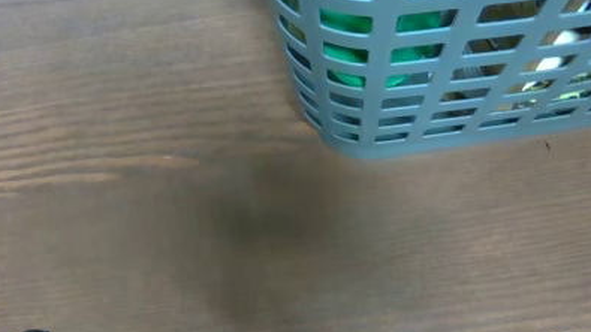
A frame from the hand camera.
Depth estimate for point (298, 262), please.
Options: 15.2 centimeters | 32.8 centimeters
32.8 centimeters

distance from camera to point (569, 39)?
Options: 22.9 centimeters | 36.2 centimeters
22.9 centimeters

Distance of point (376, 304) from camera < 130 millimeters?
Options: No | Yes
No

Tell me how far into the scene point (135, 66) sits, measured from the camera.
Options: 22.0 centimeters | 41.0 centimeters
41.0 centimeters

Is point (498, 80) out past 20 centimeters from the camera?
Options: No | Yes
Yes

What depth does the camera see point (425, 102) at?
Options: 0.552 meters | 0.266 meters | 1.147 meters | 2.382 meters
0.266 meters

